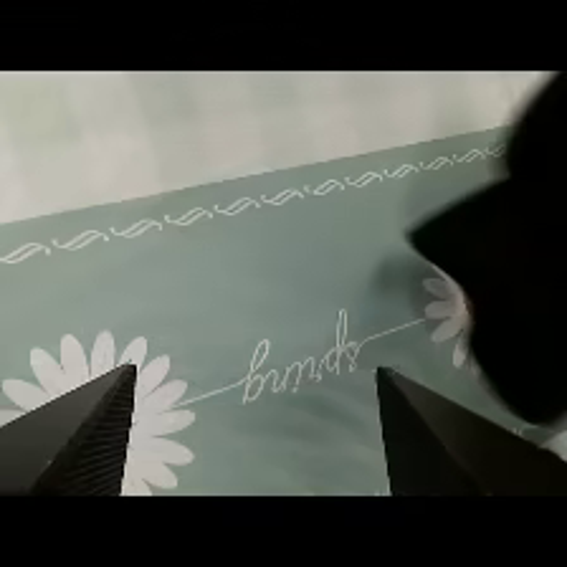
Guess how far pixel (289, 363) is from the lens. Answer in inches.
From the lens, pixel (289, 363) is about 16.2 inches away.
If I'm looking through this camera, how far away is pixel (168, 477), in inches?
In this image, the depth of pixel (168, 477) is roughly 14.6 inches.
Please report the distance between the lens and pixel (426, 261). Answer in inches.
The image puts pixel (426, 261) at a depth of 18.3 inches.
Which of pixel (226, 251) and pixel (431, 165) is at the greater distance from the camera?
Between pixel (226, 251) and pixel (431, 165), the more distant from the lens is pixel (431, 165).
Check: pixel (320, 132) nearer than 6.8 inches to camera? Yes or no?
no
need distance pixel (375, 449) to pixel (320, 132)
Answer in inches.
A straight line from pixel (375, 449) to pixel (320, 132) would be 9.1 inches long.
Estimate the distance between the camera and pixel (375, 449). Answer in inches.
From the viewpoint of this photo, pixel (375, 449) is 17.2 inches away.
Estimate, in the real 3D scene, the distance from pixel (426, 261) to pixel (226, 251). Answer in inches.
The actual distance between pixel (426, 261) and pixel (226, 251) is close to 6.4 inches.
